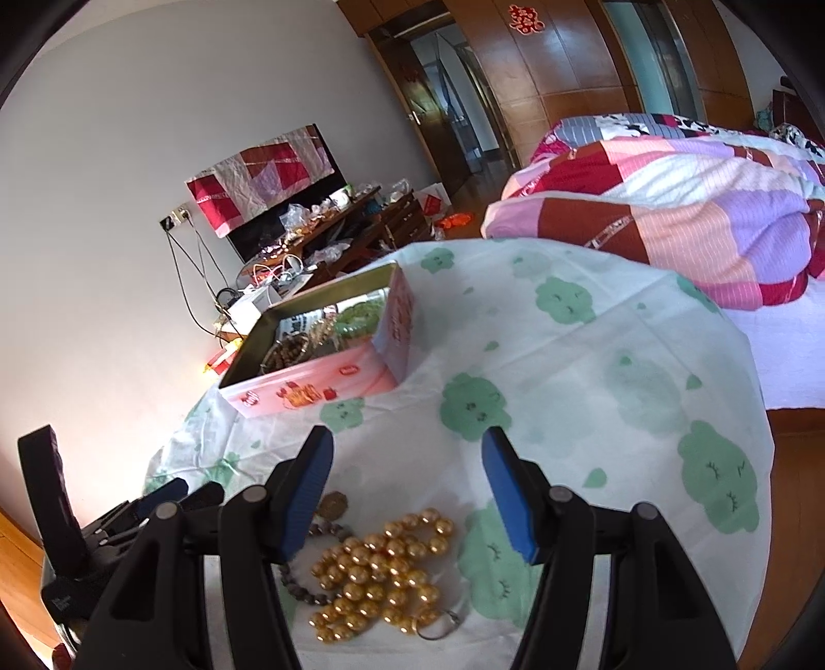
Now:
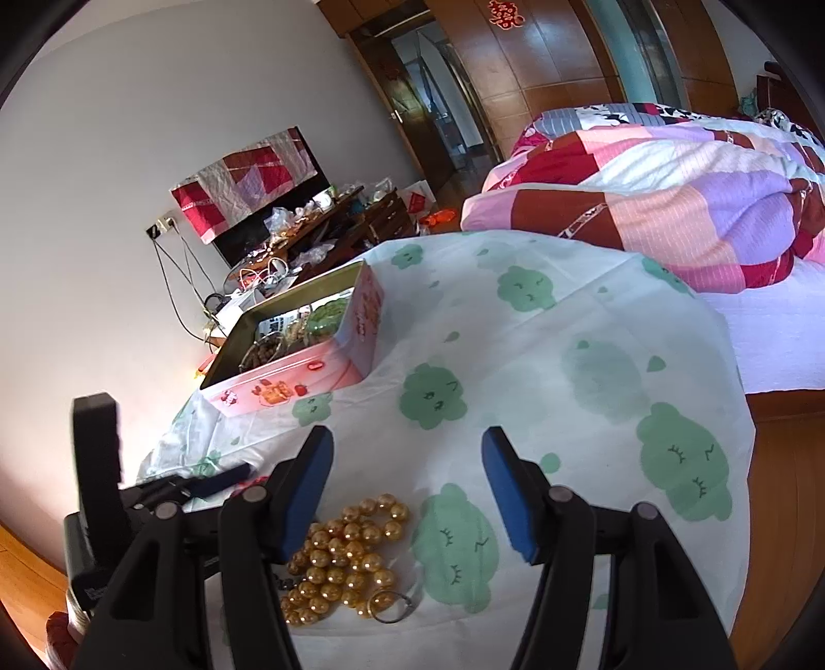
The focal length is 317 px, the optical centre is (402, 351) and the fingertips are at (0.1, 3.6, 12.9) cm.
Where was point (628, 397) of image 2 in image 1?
[670, 414]
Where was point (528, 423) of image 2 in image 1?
[574, 438]
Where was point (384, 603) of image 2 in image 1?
[428, 619]
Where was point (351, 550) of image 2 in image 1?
[395, 566]
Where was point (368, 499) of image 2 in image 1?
[410, 514]
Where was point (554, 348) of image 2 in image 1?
[597, 363]
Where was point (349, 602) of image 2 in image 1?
[391, 619]
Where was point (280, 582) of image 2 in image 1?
[311, 596]
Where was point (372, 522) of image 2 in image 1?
[415, 538]
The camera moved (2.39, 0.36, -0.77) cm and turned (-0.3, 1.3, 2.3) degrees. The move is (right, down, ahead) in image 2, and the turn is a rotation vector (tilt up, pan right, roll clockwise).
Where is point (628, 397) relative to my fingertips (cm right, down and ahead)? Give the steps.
Same point in image 1: (670, 414)
Lens distortion: too large to triangulate
Depth ≈ 13.6 cm
Right of the camera ≈ 12.1 cm
Down from the camera ≈ 2.4 cm
From the fingertips = (right, down, depth) - fingertips = (12.1, 2.4, 13.6) - (0.1, 3.6, 12.9) = (12.0, -1.2, 0.7) cm
Is that point where the fingertips would close? no
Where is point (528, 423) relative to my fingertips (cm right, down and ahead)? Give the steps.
Same point in image 1: (574, 438)
Lens distortion: too large to triangulate
Depth ≈ 16.2 cm
Right of the camera ≈ 7.0 cm
Down from the camera ≈ 4.0 cm
From the fingertips = (right, down, depth) - fingertips = (7.0, 4.0, 16.2) - (0.1, 3.6, 12.9) = (6.9, 0.4, 3.3) cm
Is that point where the fingertips would close? no
